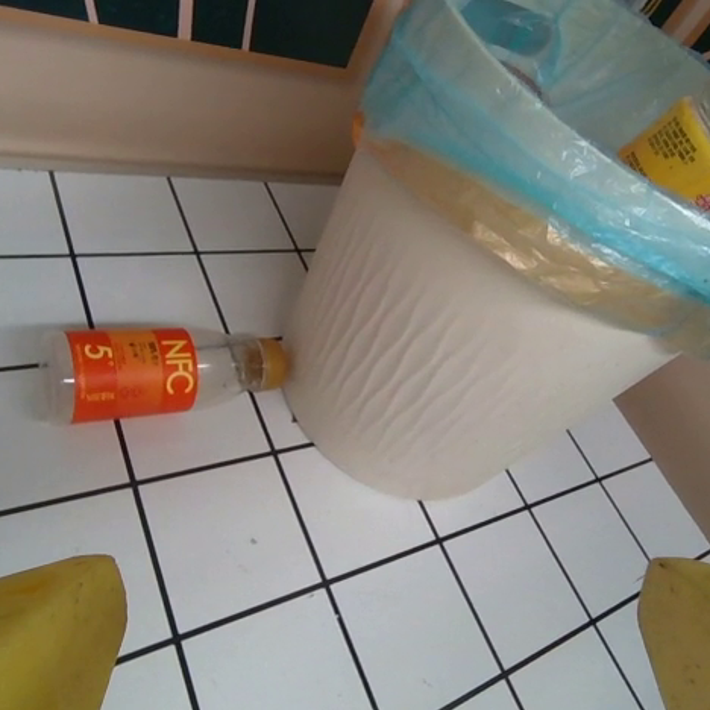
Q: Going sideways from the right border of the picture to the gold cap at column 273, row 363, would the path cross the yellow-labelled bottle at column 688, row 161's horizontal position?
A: Yes.
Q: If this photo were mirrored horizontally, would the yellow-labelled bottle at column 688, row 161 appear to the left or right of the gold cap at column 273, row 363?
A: Left.
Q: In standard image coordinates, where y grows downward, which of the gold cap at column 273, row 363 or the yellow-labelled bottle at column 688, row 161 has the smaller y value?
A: The yellow-labelled bottle.
